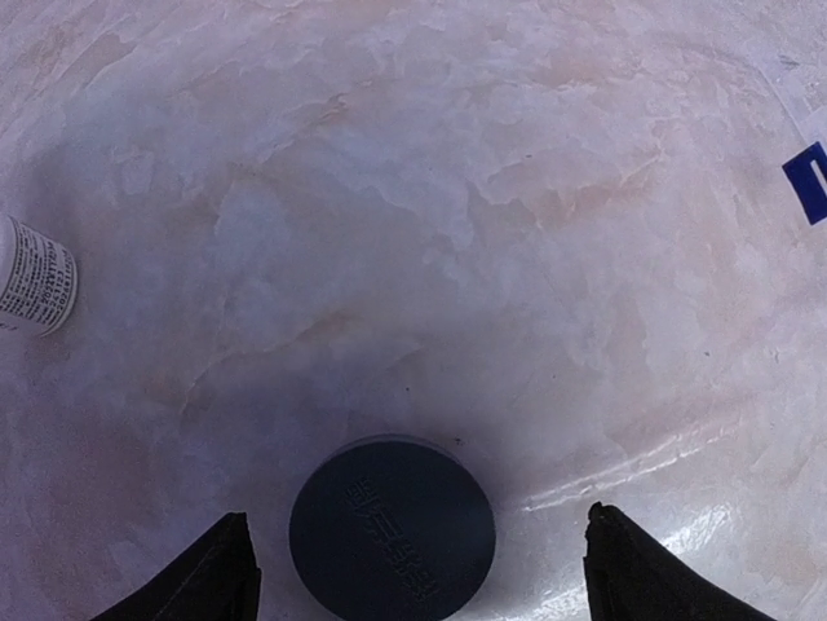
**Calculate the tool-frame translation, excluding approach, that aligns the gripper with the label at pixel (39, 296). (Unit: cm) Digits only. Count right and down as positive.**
(-11.6, -4.4)

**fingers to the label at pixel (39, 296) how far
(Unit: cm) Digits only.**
12.9

